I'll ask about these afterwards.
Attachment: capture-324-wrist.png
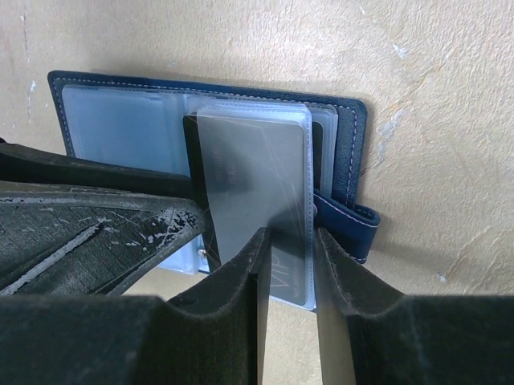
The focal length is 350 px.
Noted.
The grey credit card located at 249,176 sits 0.142 meters from the camera.
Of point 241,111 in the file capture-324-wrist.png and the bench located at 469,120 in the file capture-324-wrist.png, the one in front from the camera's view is the bench located at 469,120 in the file capture-324-wrist.png.
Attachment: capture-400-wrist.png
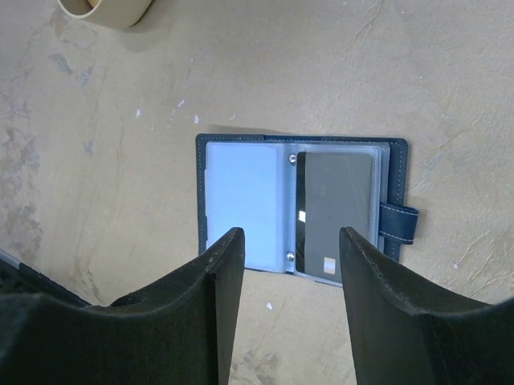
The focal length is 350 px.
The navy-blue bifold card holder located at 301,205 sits 0.236 meters from the camera.
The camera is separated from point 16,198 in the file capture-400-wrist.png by 0.482 meters.
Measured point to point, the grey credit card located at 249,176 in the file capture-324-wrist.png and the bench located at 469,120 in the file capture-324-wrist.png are 0.083 meters apart.
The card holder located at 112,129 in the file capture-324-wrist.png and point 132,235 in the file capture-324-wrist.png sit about 0.074 meters from each other.
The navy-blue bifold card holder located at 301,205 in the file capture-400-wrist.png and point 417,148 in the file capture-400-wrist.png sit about 0.083 meters from each other.
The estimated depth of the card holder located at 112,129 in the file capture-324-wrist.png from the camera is 0.179 meters.
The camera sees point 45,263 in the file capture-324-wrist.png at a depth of 0.121 meters.
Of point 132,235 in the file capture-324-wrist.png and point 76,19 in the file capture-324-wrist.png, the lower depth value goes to point 132,235 in the file capture-324-wrist.png.
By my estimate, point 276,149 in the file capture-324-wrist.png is 0.132 meters from the camera.
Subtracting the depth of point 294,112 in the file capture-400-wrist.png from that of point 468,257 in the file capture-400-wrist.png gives -0.053 meters.
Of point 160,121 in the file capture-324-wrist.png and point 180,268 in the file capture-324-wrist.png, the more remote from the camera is point 180,268 in the file capture-324-wrist.png.
